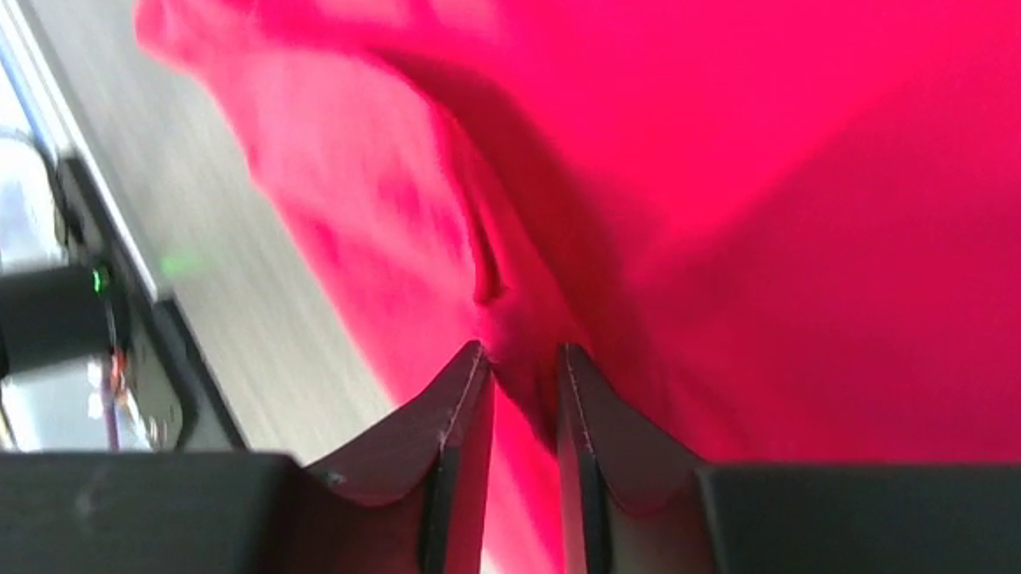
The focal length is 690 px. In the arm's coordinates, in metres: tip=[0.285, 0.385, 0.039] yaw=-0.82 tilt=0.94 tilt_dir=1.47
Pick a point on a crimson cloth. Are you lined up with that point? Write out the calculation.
Crimson cloth: pixel (732, 121)
Where the gripper would land if it went straight down: (521, 354)
Gap right in the image ≈ 0.036 m
Gap up in the image ≈ 0.049 m
Image right, in the arm's axes = (cos(yaw), sin(yaw)) = (cos(-0.82), sin(-0.82)) = (0.682, -0.731)
Image up, in the arm's axes = (-sin(yaw), cos(yaw)) = (0.731, 0.682)
Move = gap right × image right + gap up × image up = 0.036 × (0.682, -0.731) + 0.049 × (0.731, 0.682) = (0.060, 0.007) m
Goal = tip + move = (0.285, 0.385) + (0.060, 0.007) = (0.345, 0.392) m
Length of the move = √(0.060² + 0.007²) = 0.060 m
Lined up (within 0.02 m)? 0.060 ≥ 0.02, so no
